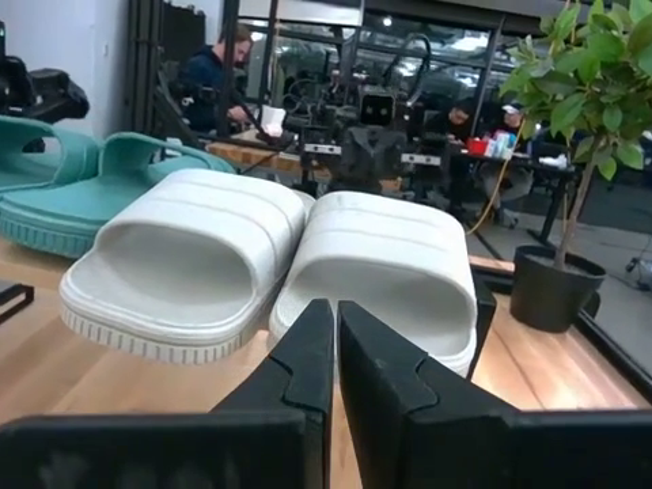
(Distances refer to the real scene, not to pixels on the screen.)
The distance separating point x=220, y=420 and point x=448, y=79 is roughly 5088mm.
When point x=220, y=420 and point x=79, y=46 are compared by camera distance, the farther is point x=79, y=46.
Checking point x=448, y=79 against point x=302, y=364, the one with less depth is point x=302, y=364.
